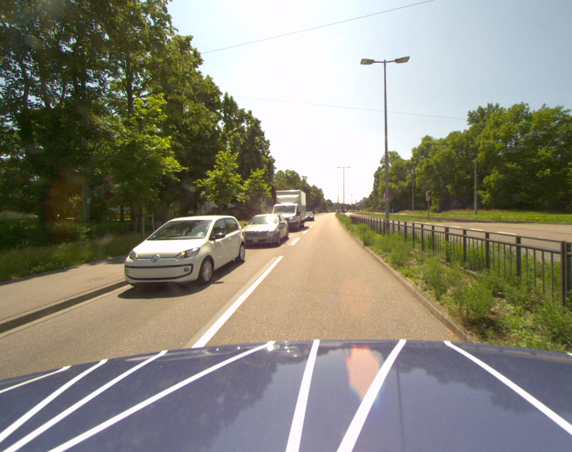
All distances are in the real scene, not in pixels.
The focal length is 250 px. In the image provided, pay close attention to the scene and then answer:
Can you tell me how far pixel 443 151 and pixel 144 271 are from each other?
224ft

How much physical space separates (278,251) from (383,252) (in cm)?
463

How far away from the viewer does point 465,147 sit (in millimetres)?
60692

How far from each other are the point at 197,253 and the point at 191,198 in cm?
2338

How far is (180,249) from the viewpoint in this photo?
18.8ft

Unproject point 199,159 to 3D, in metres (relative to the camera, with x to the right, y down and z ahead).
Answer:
(-7.57, -6.03, 23.69)

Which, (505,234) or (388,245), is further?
(505,234)

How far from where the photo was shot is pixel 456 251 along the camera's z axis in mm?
5905

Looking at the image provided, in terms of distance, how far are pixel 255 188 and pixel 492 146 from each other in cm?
5175

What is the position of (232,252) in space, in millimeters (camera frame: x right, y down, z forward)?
(-1418, 714, 7304)

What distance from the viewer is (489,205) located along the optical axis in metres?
48.7

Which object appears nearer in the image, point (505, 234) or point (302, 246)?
point (302, 246)

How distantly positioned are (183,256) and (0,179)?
5894 centimetres

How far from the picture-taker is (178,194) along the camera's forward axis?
942 inches

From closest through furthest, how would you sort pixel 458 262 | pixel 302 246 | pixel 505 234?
pixel 458 262 < pixel 302 246 < pixel 505 234

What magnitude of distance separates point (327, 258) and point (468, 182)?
201 feet

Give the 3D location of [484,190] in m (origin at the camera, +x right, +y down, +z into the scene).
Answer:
(45.57, -8.10, 52.81)

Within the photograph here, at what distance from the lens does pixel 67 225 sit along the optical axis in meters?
13.9

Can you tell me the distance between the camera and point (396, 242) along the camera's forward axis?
8.33 m

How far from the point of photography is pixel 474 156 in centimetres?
5532

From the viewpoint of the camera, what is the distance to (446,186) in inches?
2331

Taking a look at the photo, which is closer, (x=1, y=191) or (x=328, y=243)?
(x=328, y=243)

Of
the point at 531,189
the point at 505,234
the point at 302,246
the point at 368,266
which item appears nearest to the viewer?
the point at 368,266
